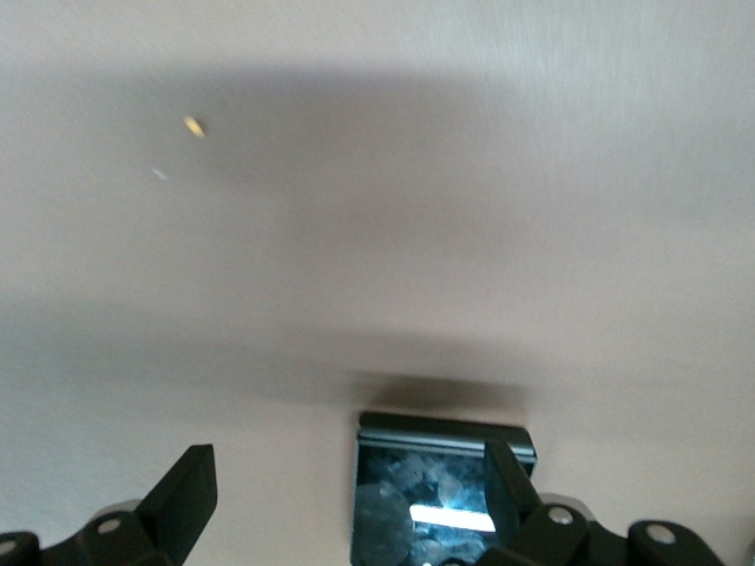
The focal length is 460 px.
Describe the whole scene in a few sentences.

A robot gripper with two black, bolted fingers reaches in from the bottom of the view over a brushed, pale gray surface. Near the right finger is a dark, glossy, box-like object with a bright reflection on it. A small yellowish bit and a tiny pale fleck are on the surface toward the upper left.

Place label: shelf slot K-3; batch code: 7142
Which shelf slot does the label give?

K-3

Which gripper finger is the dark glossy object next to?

The right finger

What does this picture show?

It shows a black two-fingered gripper above a pale gray surface, with a shiny dark object by one finger and a couple of tiny bits further away.

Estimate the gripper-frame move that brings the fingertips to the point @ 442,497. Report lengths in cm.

right 3.7, then down 3.1, then forward 2.1

